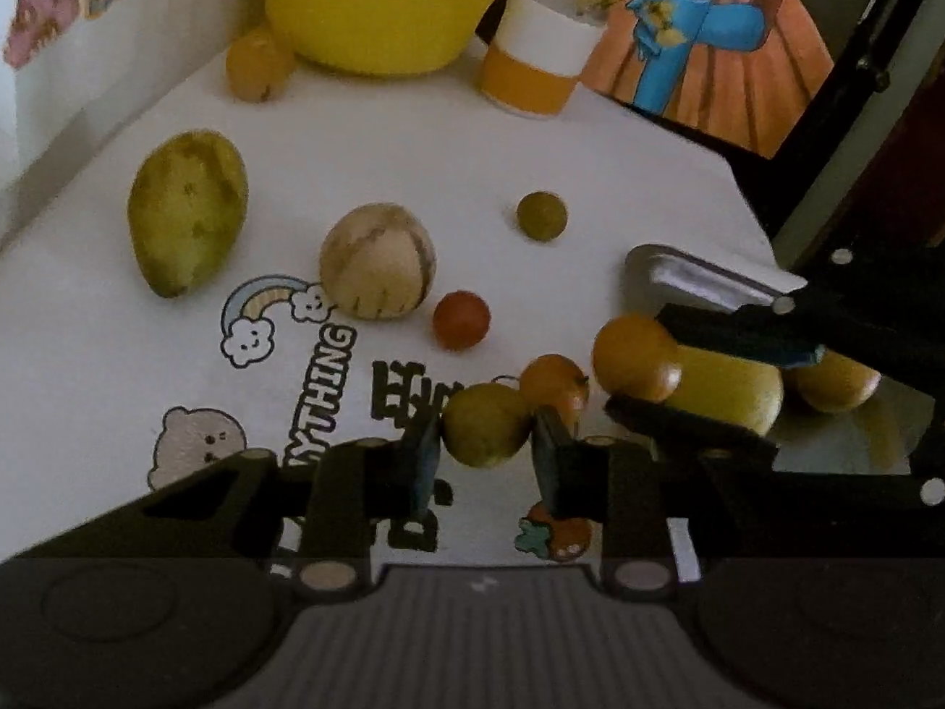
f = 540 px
**Question:** Is the white-and-orange cup's pixel column index in the image higher than the mango's?
**Answer:** yes

**Question:** If the two objects were slid sideways until they lined up along the camera's line of sight, which would be blocked from view, the white-and-orange cup or the round melon?
**Answer:** the white-and-orange cup

**Question:** From the camera's viewpoint, on which side of the mango is the white-and-orange cup not located: right or left?
**Answer:** left

**Question:** Which direction should the white-and-orange cup be pushed, toward the camera or away from the camera, so it ends up the same distance from the lens as the mango?
**Answer:** toward the camera

**Question:** Working up from the photo's lower edge, would the mango be met sooner than the white-and-orange cup?
**Answer:** yes

